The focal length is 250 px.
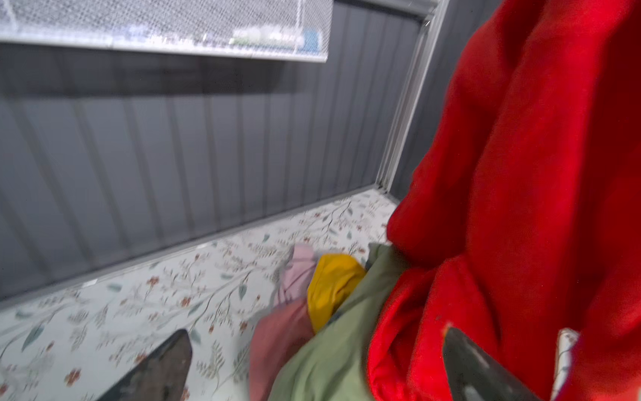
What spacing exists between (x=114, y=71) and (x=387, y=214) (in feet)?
2.028

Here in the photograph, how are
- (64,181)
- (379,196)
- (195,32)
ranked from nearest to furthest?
(195,32) → (64,181) → (379,196)

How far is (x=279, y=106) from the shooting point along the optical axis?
20.28 inches

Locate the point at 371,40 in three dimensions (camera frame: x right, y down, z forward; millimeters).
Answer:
(113, -333, 563)

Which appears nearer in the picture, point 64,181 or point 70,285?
point 64,181

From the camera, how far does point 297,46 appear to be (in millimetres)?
352

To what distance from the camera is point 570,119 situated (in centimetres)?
12.5

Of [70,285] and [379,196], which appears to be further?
[379,196]

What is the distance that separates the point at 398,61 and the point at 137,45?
58.0 centimetres

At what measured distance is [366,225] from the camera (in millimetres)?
648

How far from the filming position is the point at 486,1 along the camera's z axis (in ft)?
1.766

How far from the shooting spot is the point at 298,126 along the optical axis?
0.566 metres

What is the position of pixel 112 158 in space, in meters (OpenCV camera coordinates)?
(-0.326, -0.061, 0.391)

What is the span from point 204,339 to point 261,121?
0.371 metres

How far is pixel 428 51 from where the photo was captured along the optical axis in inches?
25.01

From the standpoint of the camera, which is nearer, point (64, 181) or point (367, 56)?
point (64, 181)

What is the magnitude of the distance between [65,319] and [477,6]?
3.047ft

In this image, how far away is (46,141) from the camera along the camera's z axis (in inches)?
13.25

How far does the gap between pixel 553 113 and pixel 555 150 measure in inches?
0.69

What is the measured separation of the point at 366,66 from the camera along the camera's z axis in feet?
1.947

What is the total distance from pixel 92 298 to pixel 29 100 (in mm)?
279

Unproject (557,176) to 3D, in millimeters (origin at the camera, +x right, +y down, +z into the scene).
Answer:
(123, -11, 134)

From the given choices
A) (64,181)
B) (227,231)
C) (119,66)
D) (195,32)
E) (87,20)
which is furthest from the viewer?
(227,231)
